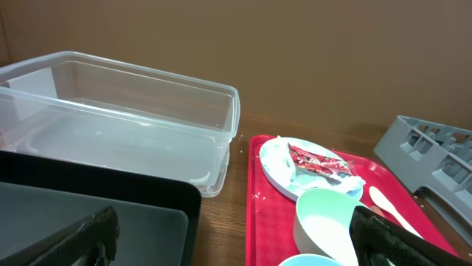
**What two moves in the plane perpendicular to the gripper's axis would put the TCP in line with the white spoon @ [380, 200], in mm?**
248 millimetres to the right, then 209 millimetres down

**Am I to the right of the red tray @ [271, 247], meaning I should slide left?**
No

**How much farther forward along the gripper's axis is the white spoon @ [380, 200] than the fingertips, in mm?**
244 millimetres

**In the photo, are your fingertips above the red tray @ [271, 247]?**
Yes

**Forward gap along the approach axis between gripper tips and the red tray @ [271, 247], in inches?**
5.1 inches

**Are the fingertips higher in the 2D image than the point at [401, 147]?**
No

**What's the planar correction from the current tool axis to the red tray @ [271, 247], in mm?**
43 millimetres to the right, then 179 millimetres down

